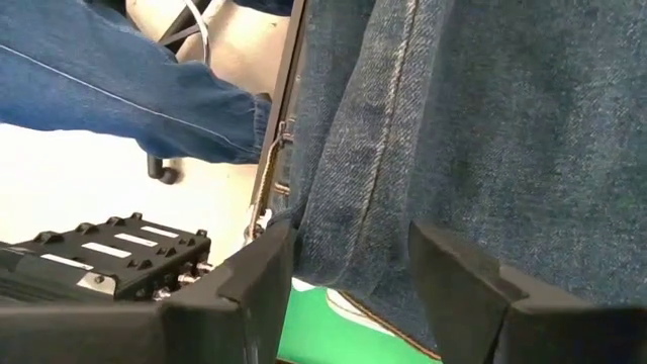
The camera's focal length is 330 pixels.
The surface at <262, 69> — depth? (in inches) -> Around 42.5 in.
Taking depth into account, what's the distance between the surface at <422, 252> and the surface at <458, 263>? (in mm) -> Close to 23 mm.
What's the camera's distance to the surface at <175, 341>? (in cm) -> Close to 3.5 cm.
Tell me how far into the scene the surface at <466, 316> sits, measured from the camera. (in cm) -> Close to 7.5 cm.
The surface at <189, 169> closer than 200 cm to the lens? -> yes
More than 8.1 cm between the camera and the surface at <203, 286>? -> no
